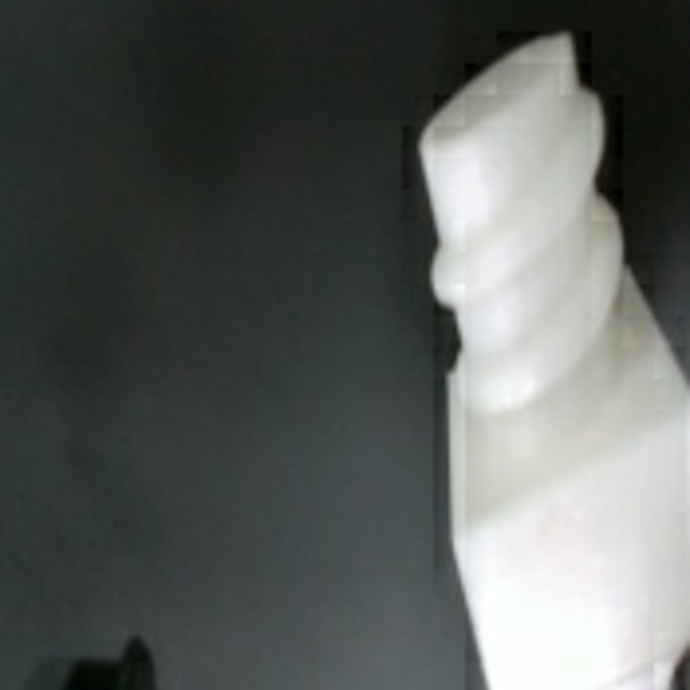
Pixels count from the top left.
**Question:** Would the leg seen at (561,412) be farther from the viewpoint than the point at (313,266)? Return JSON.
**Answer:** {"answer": false}

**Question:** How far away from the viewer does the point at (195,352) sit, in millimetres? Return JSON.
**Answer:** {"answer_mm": 112}

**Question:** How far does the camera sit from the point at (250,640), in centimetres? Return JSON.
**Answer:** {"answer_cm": 12.4}

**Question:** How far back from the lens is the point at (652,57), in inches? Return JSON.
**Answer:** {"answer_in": 3.6}

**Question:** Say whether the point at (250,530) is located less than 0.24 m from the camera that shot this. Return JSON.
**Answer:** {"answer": true}

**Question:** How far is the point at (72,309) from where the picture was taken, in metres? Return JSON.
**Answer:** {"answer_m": 0.113}

